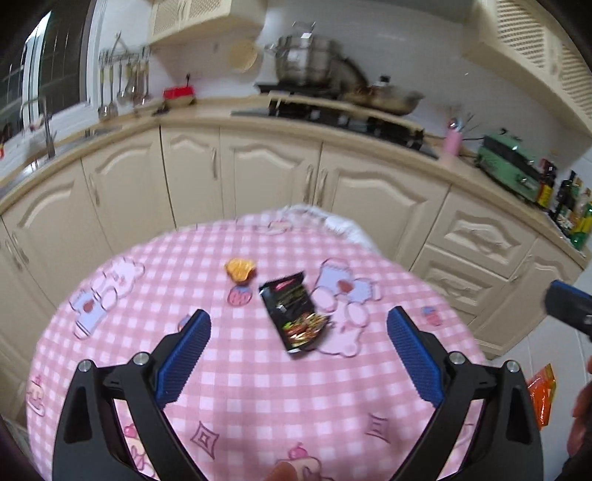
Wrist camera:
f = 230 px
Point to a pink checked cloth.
(259, 392)
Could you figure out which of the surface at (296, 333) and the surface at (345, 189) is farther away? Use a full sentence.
Of the surface at (296, 333) and the surface at (345, 189), the more remote from the camera is the surface at (345, 189).
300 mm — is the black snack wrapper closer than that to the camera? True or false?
true
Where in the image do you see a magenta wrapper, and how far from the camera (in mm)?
I don't see a magenta wrapper.
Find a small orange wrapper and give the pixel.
(241, 268)
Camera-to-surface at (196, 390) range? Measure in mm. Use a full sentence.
The distance from the camera to the surface at (196, 390) is 156 mm.
